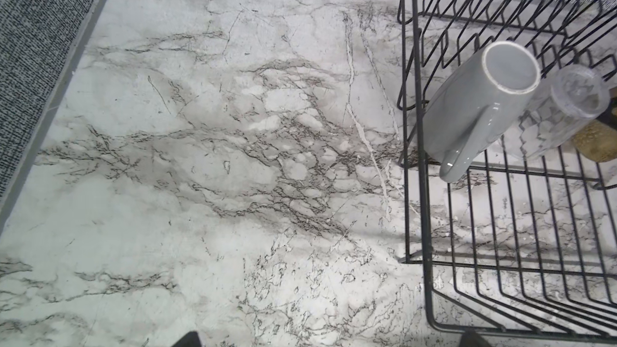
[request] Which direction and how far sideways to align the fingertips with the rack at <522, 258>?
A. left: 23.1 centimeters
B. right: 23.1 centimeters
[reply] B.
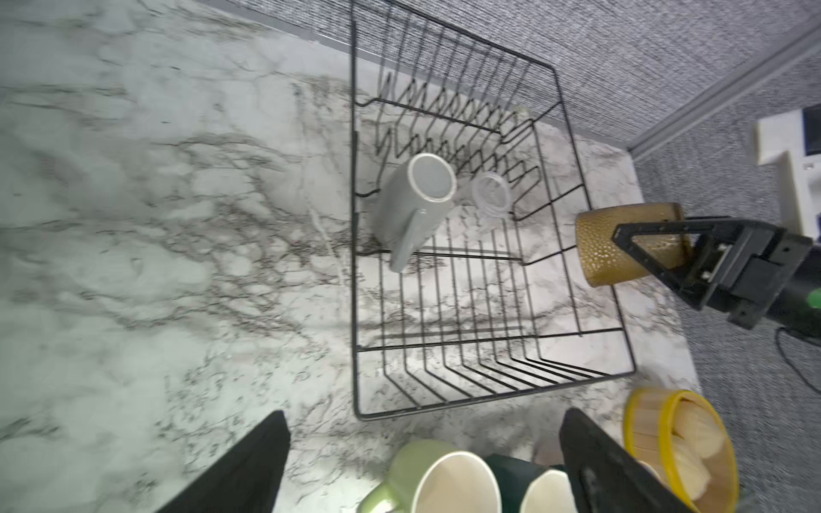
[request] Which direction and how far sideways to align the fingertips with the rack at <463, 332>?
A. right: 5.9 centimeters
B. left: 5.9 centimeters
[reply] A.
